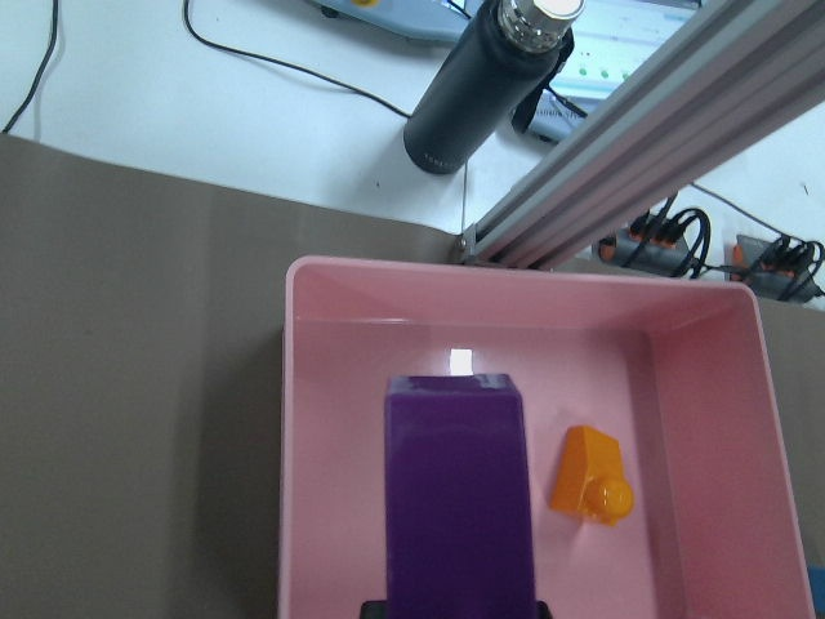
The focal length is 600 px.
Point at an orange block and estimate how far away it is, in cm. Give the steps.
Pixel: (591, 475)
Endpoints: (586, 519), (608, 436)
Apparent span = sqrt((608 - 586)**2 + (519 - 436)**2) = 86 px
Real span ~ 6.4 cm
Depth = focal length * real span / apparent span = 600 * 6.4 / 86 = 44.7 cm
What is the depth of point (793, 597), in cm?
37.4
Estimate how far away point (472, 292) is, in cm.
38.4
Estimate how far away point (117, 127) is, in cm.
52.0
